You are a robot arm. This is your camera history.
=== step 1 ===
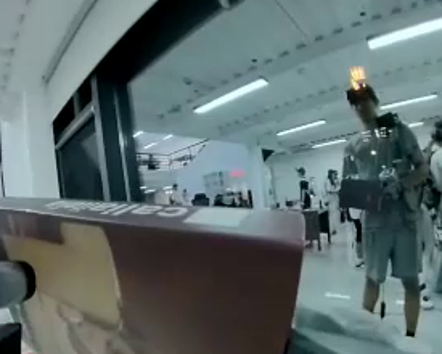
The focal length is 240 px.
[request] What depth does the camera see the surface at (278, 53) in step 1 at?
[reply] Approx. 310 centimetres
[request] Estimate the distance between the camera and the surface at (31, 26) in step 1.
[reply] Approx. 136 centimetres
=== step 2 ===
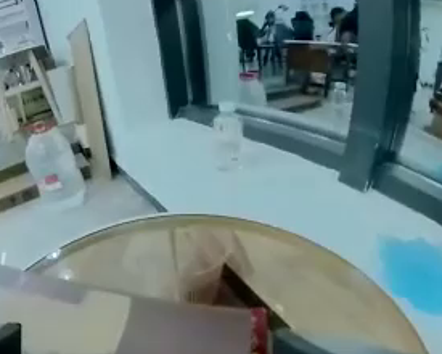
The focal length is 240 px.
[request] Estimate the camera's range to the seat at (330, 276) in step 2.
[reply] Approx. 33 centimetres
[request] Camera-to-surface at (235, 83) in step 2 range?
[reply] Approx. 140 centimetres
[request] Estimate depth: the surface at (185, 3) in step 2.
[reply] Approx. 106 centimetres
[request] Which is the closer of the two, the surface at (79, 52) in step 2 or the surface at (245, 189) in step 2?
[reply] The surface at (245, 189) in step 2
